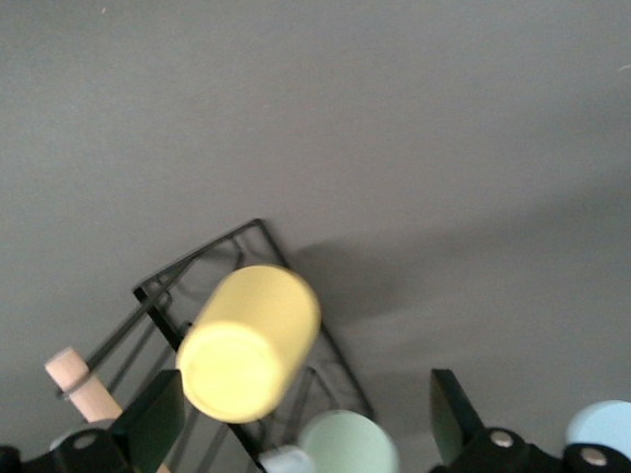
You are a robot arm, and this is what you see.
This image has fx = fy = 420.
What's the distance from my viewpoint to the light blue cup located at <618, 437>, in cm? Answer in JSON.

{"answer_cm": 35.8}

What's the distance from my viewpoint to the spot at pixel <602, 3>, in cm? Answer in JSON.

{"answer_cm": 28.9}

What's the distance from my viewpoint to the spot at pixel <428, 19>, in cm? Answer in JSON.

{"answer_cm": 30.1}

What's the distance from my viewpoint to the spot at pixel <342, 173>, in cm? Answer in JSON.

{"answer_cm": 34.0}

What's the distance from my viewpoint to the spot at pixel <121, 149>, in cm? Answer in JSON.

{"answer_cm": 34.6}

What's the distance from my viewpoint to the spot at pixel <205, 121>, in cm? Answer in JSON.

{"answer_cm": 33.4}

